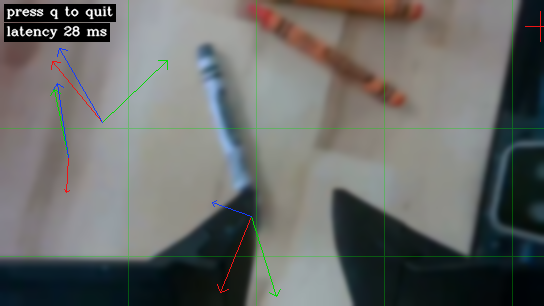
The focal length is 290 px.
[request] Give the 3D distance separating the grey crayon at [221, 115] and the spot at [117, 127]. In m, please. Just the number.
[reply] 0.053
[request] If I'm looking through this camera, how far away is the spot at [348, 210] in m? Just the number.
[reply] 0.086
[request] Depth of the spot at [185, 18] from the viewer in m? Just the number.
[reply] 0.149
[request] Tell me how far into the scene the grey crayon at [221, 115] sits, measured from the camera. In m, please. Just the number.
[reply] 0.143
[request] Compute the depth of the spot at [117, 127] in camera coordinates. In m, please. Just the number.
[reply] 0.145
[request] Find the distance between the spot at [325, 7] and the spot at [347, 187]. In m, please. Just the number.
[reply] 0.095
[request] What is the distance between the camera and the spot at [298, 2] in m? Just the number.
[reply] 0.151
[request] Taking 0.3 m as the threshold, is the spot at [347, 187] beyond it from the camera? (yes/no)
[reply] No
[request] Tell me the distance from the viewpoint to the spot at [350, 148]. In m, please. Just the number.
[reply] 0.154
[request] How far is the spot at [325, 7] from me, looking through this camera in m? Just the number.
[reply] 0.153
